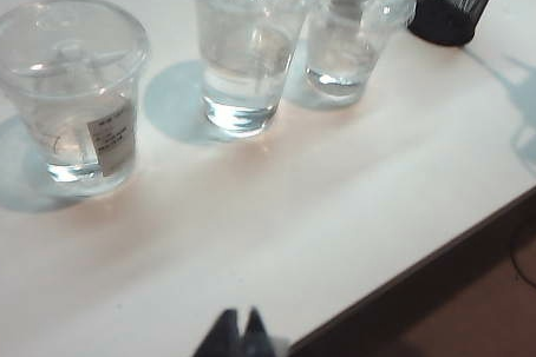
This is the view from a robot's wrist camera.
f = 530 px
Relative to my fingertips, how far to the side is the white label sticker?
a) 112 millimeters right
b) 112 millimeters left
Answer: b
How far apart are the fingertips and the labelled cup located at <66, 57>?
a) 270 millimeters
b) 183 millimeters
Answer: a
How far away along the pointing direction is the white label sticker from the gripper fingertips?
a) 237 millimeters
b) 1215 millimeters
c) 705 millimeters
d) 409 millimeters
Answer: a
